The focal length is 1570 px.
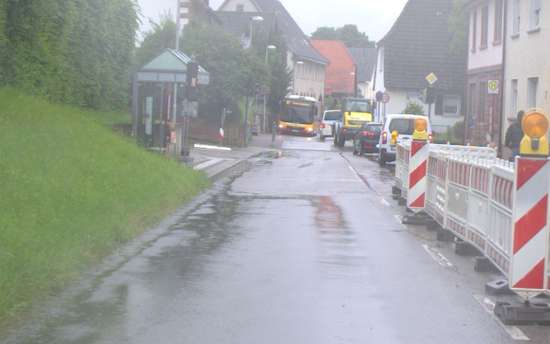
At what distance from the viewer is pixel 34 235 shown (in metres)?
15.4

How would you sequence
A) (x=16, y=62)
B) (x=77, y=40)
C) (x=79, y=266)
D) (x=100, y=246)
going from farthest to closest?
(x=77, y=40) > (x=16, y=62) > (x=100, y=246) > (x=79, y=266)

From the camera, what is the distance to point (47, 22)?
33.6 meters

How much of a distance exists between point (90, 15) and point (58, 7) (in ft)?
17.9

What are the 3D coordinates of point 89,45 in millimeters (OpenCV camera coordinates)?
(-4975, -3366, 42078)

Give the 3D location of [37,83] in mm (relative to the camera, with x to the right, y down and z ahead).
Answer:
(-4975, -1838, 32975)

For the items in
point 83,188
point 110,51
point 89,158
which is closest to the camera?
point 83,188

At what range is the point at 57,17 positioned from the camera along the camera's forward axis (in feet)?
111

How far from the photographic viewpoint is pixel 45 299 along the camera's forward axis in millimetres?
12569

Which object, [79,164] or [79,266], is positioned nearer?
[79,266]

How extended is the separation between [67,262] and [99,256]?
7.39 ft

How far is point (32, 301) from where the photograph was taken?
12.2 m

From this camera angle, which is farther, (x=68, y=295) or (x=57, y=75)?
(x=57, y=75)

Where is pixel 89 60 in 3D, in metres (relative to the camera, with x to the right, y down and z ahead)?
(-5.03, -3.00, 42.48)

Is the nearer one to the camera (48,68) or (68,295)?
(68,295)

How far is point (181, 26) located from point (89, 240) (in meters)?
52.8

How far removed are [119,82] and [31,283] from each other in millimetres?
35541

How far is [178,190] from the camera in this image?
88.3 feet

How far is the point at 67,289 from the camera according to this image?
1370cm

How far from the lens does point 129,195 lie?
2266cm

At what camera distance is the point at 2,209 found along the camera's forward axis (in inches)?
625

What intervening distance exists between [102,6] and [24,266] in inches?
1143

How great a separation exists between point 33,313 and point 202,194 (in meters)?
17.4
